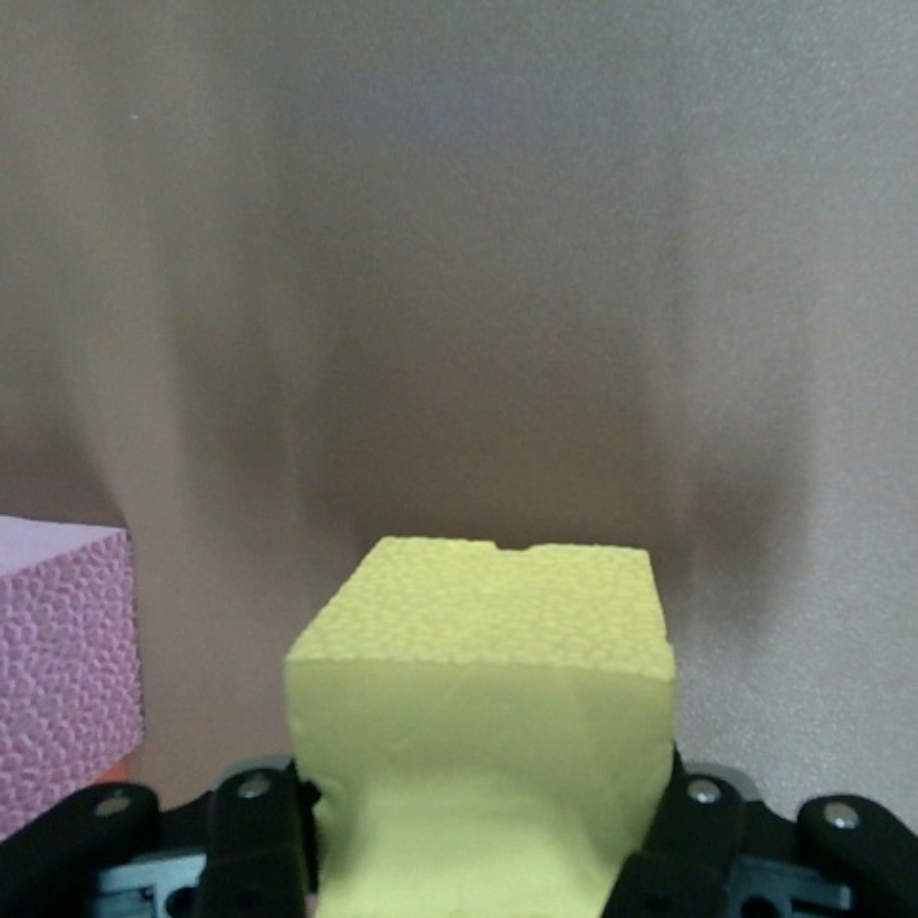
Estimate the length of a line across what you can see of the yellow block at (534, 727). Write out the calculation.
True size ~ 5.9 cm
Edge pixels: (291, 727), (672, 727)
Size in the image = 672 - 291 = 381 px
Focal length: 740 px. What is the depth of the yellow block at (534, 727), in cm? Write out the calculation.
Depth = focal length * true size / size in the image = 740 * 5.9 / 381 = 11.5 cm
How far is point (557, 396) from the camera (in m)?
0.17
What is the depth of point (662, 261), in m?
0.16
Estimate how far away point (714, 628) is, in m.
0.17
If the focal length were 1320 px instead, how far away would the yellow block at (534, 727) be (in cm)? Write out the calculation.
Depth = focal length * true size / size in the image = 1320 * 5.9 / 381 = 20.4 cm
